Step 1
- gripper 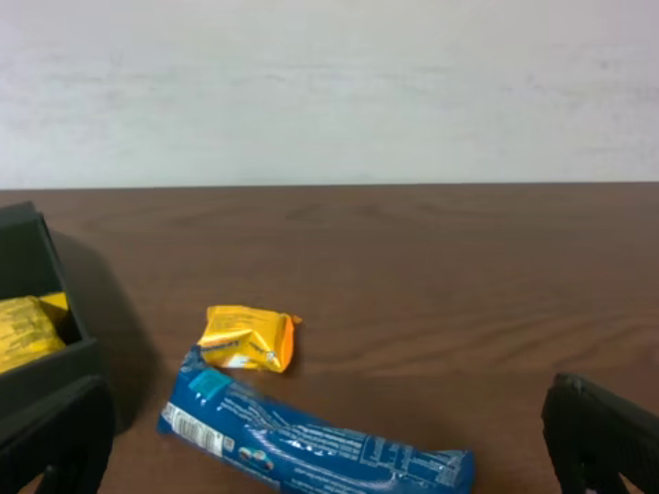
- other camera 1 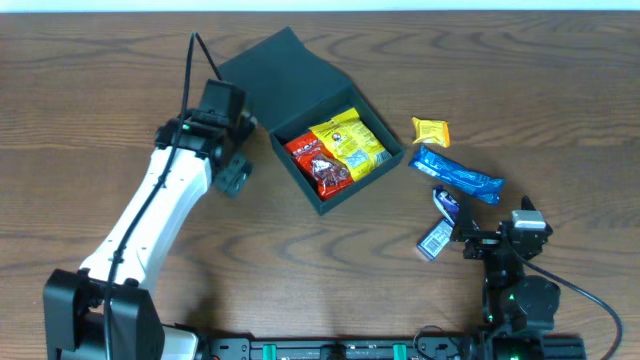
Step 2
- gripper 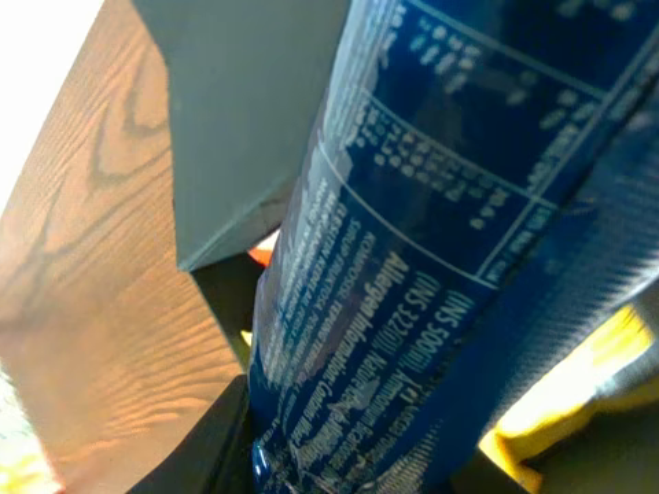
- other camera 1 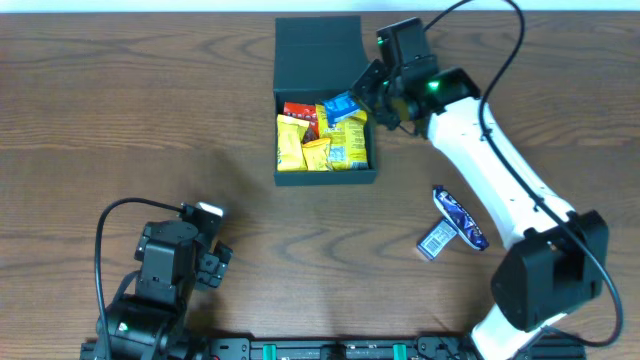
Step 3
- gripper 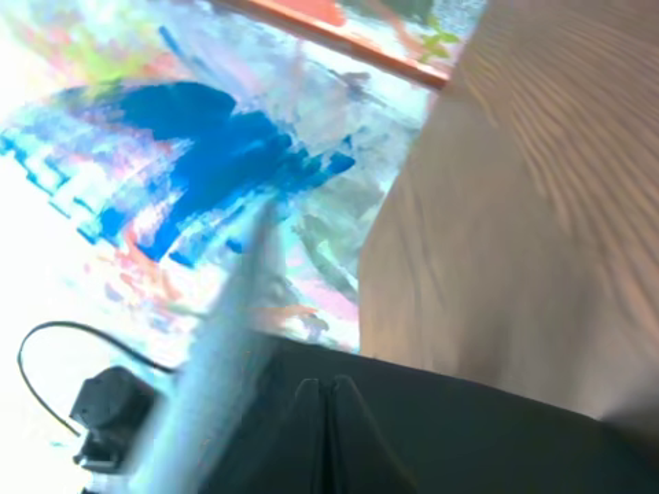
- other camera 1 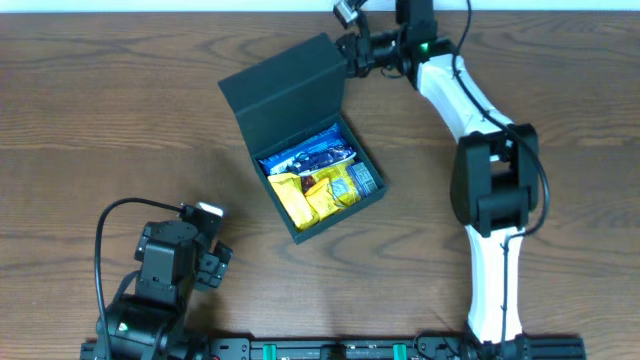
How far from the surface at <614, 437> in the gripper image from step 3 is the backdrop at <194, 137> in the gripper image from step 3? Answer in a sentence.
It comes to 86.5 cm.

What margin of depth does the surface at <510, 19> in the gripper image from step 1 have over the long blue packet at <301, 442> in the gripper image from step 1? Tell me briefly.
Approximately 29.9 cm.

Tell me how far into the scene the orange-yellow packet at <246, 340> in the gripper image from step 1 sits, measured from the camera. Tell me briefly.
Close to 30.8 cm.

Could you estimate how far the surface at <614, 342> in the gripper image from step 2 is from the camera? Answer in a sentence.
It's 18.2 cm away.

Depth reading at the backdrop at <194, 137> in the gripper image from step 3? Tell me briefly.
About 92.2 cm from the camera.

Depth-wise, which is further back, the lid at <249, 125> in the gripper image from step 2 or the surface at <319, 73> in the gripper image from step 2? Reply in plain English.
The lid at <249, 125> in the gripper image from step 2, I'd say.

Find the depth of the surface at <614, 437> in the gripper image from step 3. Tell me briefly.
About 26.8 cm.

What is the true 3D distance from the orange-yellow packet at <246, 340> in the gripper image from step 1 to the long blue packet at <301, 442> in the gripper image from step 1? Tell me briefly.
Close to 9.7 cm.

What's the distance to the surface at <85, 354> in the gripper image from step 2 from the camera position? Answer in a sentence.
Its depth is about 54.4 cm.

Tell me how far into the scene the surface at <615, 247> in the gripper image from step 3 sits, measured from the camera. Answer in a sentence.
The surface at <615, 247> in the gripper image from step 3 sits about 31.8 cm away.

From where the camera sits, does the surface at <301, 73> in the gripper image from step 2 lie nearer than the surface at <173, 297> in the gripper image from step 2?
Yes

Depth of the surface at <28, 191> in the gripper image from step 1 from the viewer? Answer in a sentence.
I'd say 58.7 cm.

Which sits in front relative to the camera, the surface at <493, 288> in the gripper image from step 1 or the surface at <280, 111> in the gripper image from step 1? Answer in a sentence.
The surface at <493, 288> in the gripper image from step 1 is closer to the camera.

